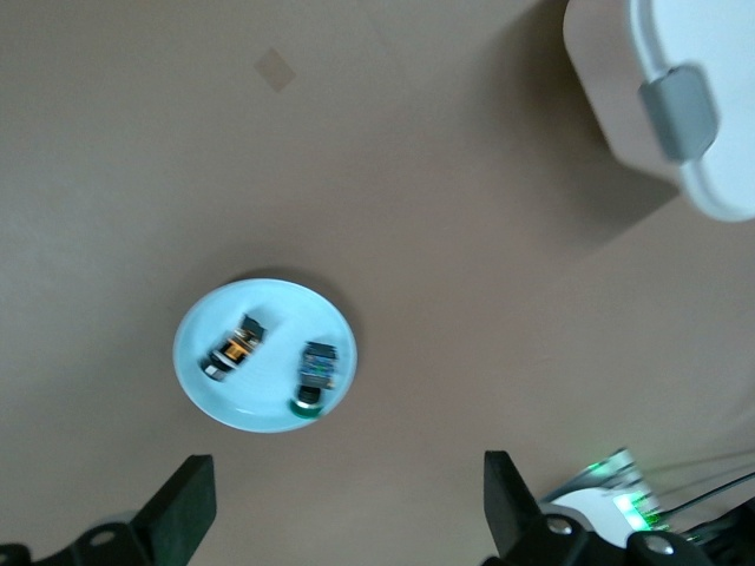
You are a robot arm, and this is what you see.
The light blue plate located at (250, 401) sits 381 millimetres from the gripper's fingertips.
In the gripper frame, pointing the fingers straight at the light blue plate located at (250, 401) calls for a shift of 138 millimetres left and 96 millimetres down.
